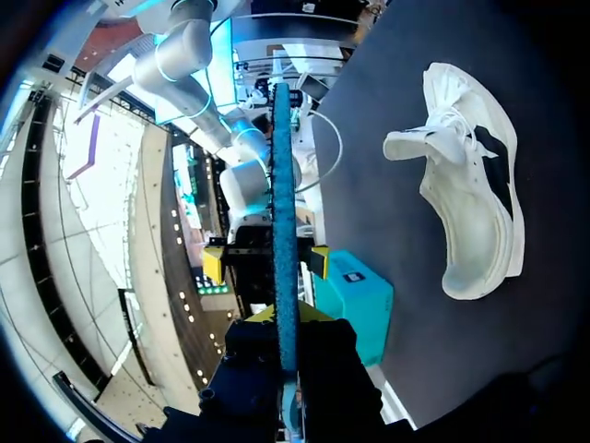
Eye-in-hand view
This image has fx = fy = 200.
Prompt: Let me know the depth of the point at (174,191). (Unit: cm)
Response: 577

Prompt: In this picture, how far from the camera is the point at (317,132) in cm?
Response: 88

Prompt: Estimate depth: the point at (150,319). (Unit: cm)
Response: 398

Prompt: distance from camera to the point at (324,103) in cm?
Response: 69

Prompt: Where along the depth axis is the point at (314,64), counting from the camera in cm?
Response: 141

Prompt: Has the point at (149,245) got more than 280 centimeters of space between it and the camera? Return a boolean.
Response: true

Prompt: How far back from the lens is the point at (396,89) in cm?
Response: 28

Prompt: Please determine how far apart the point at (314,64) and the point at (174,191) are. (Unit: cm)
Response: 612

